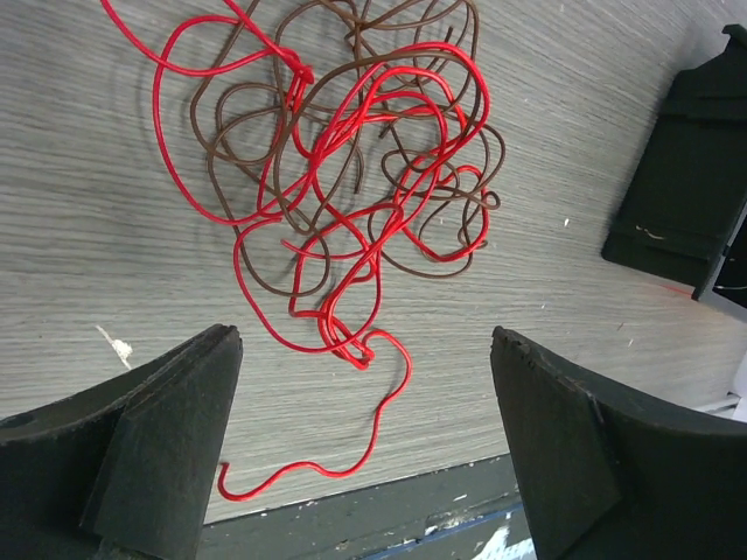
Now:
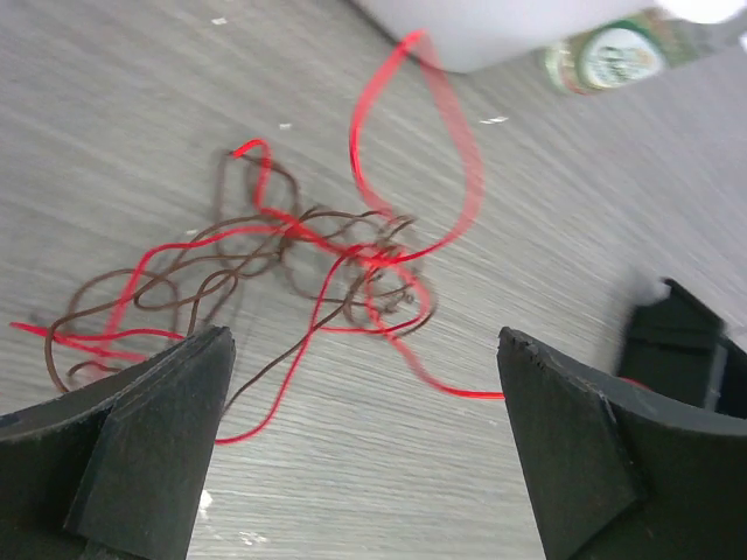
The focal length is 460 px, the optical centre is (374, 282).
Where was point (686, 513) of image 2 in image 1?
on the gripper
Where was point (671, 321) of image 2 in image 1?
[724, 87]
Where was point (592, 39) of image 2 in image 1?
out of view
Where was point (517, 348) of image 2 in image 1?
on the gripper
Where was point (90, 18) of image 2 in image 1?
out of view
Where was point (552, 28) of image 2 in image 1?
out of view
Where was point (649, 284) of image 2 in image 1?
[703, 37]
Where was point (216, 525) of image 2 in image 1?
hidden
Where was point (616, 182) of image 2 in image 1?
out of view
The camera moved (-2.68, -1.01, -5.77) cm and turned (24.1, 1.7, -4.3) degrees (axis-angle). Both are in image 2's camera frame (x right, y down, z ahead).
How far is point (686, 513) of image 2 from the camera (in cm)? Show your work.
Same point in image 1: it moves with the camera, so can't triangulate
Depth by eye ≈ 6.3 cm
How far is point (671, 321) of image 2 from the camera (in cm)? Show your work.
Same point in image 1: (724, 87)
Lens distortion: small
With the camera's turn undone = (724, 87) rotated by (-24.1, -1.7, 4.3) degrees = (686, 316)
Shift in x = 686 − 671 = 15 px
Pixels from centre = 686 − 374 = 312 px
Depth = (focal length × move right − pixels from centre × move ahead) ÷ shift = (460 × (-2.68) − 312 × (-5.77)) ÷ 15 = (-1232.8 − (-1800.24)) ÷ 15 = 567.44 ÷ 15 = 37.8 cm
